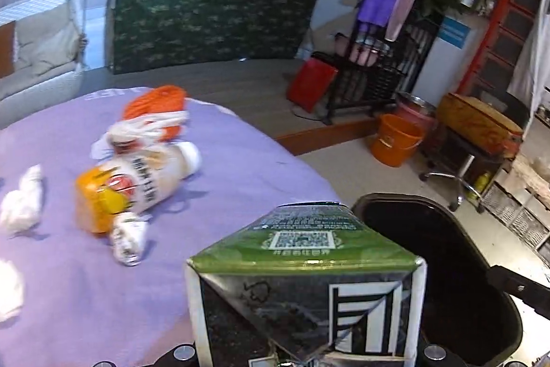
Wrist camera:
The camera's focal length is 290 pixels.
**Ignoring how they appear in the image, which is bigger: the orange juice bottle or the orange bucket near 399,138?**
orange bucket

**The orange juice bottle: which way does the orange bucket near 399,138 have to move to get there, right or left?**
left

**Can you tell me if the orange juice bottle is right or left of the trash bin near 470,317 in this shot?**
left

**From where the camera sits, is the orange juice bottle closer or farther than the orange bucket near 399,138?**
closer

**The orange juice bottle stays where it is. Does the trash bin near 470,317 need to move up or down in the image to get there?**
up

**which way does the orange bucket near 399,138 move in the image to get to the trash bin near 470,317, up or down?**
down

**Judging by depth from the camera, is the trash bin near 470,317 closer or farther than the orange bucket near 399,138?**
closer

